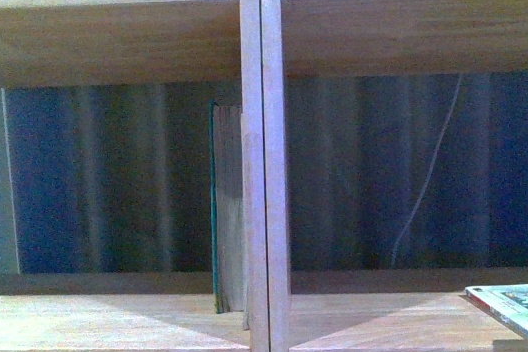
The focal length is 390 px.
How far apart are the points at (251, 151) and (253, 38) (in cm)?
10.2
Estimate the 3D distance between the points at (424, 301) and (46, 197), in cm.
72.7
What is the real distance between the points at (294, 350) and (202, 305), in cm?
15.8
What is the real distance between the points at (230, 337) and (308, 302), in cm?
12.1
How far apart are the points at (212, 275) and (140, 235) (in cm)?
42.3
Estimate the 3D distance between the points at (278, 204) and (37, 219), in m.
0.748
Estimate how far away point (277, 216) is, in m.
0.369
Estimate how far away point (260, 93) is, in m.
0.362
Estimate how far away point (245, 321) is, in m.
0.406
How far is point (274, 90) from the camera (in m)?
0.361
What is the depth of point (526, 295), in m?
0.471
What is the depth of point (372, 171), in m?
0.722
